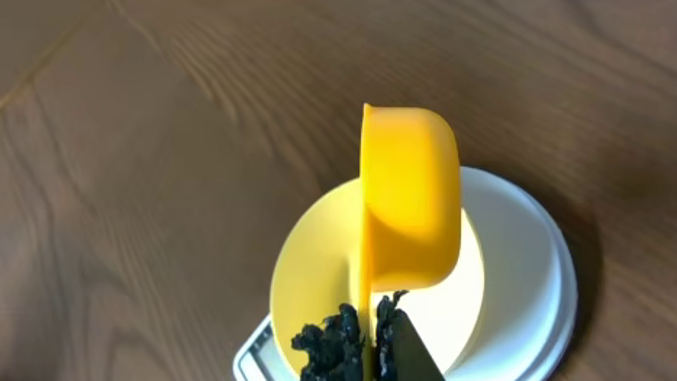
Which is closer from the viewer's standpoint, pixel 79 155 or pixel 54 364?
pixel 54 364

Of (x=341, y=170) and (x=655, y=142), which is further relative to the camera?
(x=341, y=170)

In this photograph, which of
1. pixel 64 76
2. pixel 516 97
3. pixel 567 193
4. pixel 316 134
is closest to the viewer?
pixel 567 193

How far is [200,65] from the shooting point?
558 millimetres

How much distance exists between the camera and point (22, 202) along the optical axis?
2.046ft

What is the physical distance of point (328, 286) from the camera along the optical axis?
287 mm

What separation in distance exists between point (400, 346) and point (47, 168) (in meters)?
0.683

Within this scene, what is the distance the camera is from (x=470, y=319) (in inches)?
8.11

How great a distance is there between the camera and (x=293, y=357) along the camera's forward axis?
0.243m

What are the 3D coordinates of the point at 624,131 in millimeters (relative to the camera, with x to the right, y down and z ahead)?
(181, -38, 289)

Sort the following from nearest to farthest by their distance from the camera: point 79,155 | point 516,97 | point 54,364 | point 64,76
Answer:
point 516,97
point 54,364
point 79,155
point 64,76

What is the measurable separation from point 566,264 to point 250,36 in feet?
1.386

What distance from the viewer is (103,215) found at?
522 mm

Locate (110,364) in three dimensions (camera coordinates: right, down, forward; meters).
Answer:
(-0.199, 0.152, 0.419)

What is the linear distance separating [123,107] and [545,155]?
510 millimetres

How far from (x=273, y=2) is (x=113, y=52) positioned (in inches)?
11.36

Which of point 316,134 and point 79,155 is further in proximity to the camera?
point 79,155

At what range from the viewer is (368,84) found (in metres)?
0.413

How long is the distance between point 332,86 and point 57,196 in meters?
0.388

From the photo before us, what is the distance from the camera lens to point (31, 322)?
502 millimetres

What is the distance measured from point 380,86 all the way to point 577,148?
172 mm

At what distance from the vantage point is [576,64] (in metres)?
0.324

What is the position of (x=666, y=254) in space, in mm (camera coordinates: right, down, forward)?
(179, 35, 249)
